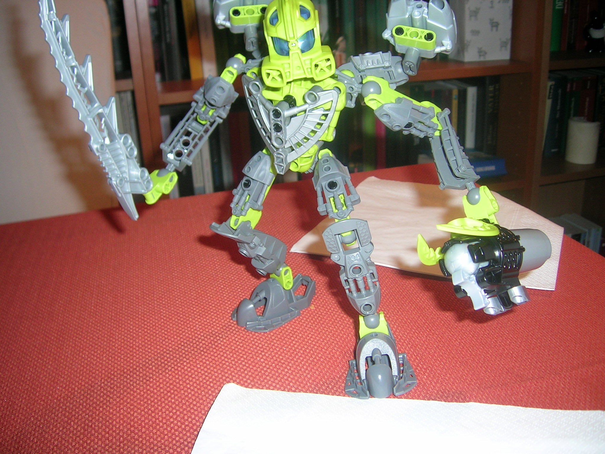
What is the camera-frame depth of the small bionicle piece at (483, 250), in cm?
27.8
